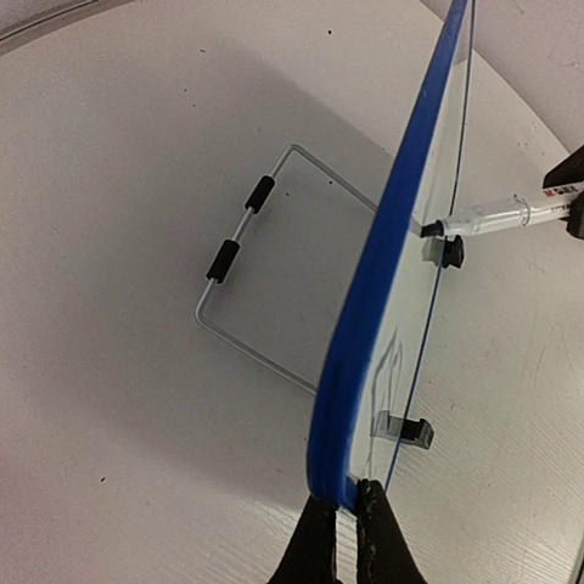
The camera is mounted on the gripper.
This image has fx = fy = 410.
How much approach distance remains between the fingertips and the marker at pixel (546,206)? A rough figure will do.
6 cm.

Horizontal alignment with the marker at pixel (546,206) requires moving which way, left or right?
Right.

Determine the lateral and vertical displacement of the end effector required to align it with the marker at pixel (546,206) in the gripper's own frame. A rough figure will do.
Right 6 cm, up 6 cm.

